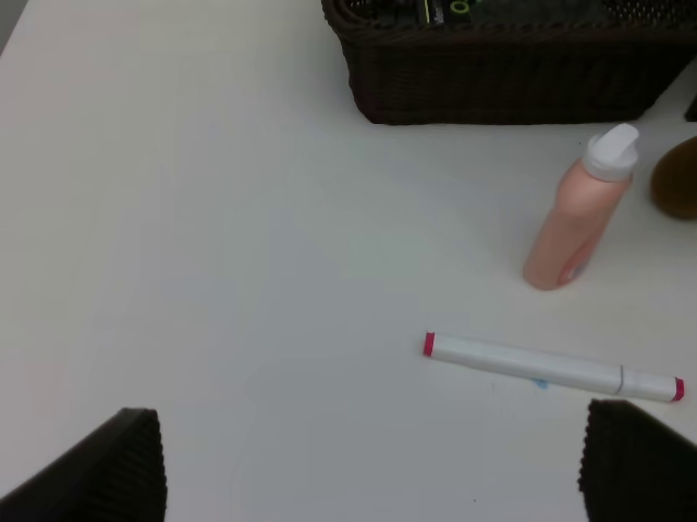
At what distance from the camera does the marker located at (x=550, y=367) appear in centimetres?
40.8
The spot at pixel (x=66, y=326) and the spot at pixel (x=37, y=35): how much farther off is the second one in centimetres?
15.9
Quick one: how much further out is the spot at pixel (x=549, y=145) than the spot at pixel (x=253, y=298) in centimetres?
9.5
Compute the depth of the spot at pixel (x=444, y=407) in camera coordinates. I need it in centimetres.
39.7
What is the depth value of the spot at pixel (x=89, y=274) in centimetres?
43.7
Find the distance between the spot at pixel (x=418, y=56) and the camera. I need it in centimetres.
45.6
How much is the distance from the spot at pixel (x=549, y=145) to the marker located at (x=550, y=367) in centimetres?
20.2
